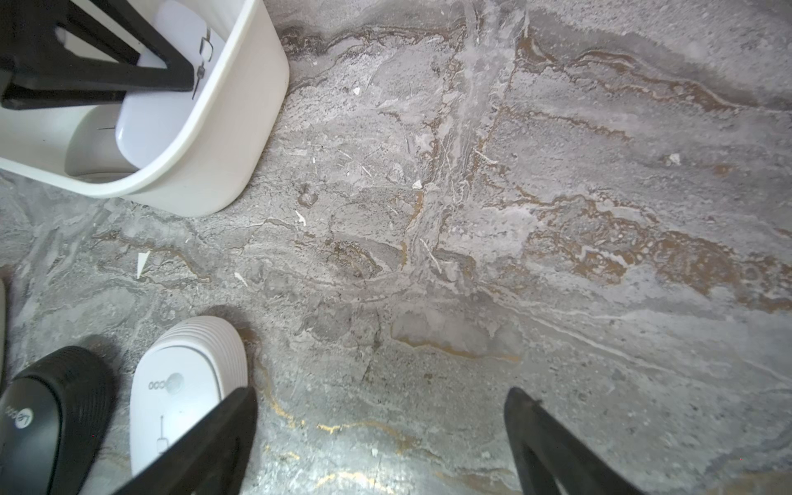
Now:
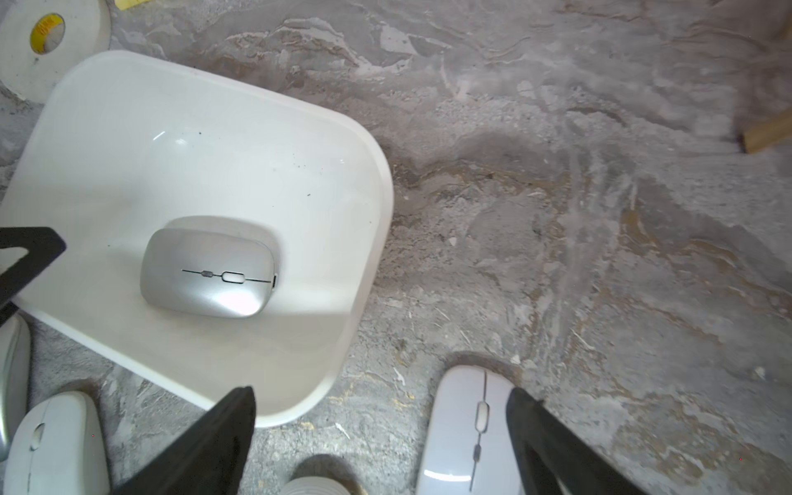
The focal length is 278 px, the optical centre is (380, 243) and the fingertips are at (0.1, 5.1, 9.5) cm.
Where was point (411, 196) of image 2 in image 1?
[320, 61]
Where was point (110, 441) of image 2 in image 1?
[13, 323]
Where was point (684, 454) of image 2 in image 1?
[603, 252]
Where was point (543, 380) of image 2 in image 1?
[445, 199]
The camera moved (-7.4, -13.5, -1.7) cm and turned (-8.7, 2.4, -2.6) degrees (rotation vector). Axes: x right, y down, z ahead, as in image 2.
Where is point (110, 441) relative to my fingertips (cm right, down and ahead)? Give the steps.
Same point in image 1: (13, 323)
Lens distortion: small
With the camera's turn undone = (13, 323) rotated by (8.7, -2.4, 2.6) degrees = (-12, 265)
Disparity in y = 265 - 441 = -176 px
Pixels from centre = 265 - 243 = 22 px
Depth = (focal length * move down - pixels from centre * move ahead) / disparity = (278 * (-13.5) - 22 * (-1.7)) / (-176) = (-3753 - (-37.4)) / (-176) = -3715.6 / (-176) = 21.1 cm
Right of the camera ~ -20.5 cm
Down from the camera ~ 14.1 cm
From the fingertips = (right, down, depth) - fingertips = (-20.5, 14.1, 21.1) - (0.1, 5.1, 9.5) = (-20.6, 9.0, 11.6) cm
Would the fingertips close on that exact spot? no
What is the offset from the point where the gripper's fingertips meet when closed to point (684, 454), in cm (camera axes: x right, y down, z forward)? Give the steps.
Same point in image 1: (603, 252)
Lens distortion: small
With the camera's turn undone = (603, 252) rotated by (8.7, -2.4, 2.6) degrees = (586, 220)
Disparity in y = 220 - 454 = -234 px
Pixels from centre = 220 - 243 = -23 px
Depth = (focal length * move down - pixels from centre * move ahead) / disparity = (278 * (-13.5) - (-23) * (-1.7)) / (-234) = (-3753 - 39.1) / (-234) = -3792.1 / (-234) = 16.2 cm
Right of the camera ~ 17.9 cm
Down from the camera ~ 11.5 cm
From the fingertips = (right, down, depth) - fingertips = (17.9, 11.5, 16.2) - (0.1, 5.1, 9.5) = (17.8, 6.4, 6.7) cm
Would the fingertips close on that exact spot? no
